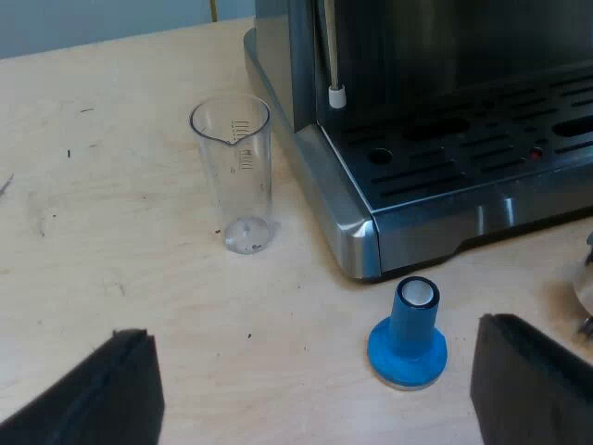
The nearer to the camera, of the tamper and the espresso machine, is the tamper.
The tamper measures 4.5 cm across.
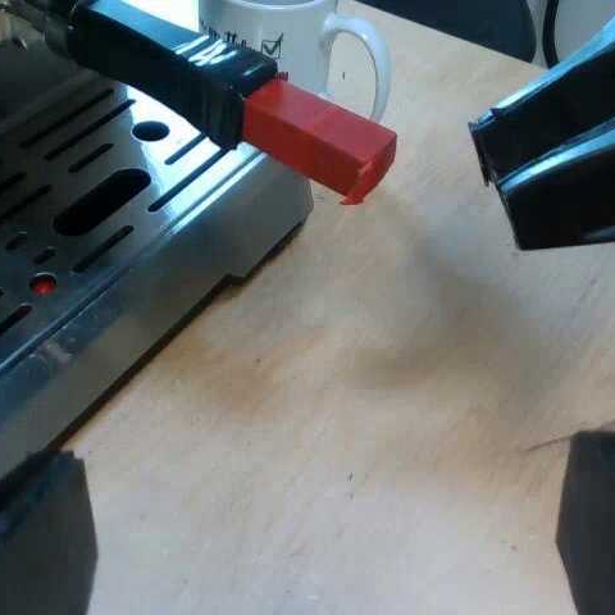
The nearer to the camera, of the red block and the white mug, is the red block.
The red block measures 2.5 cm across.
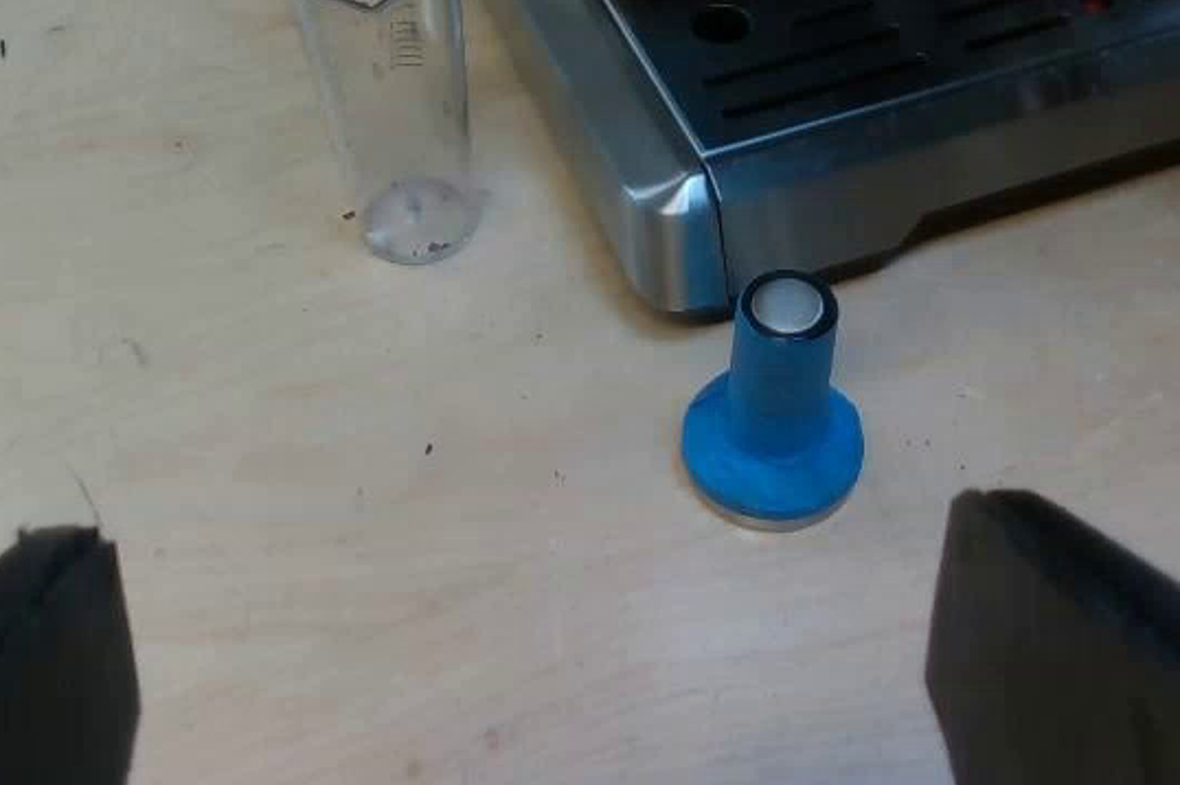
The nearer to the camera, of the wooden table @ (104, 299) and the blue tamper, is the blue tamper.
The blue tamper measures 4.2 cm across.
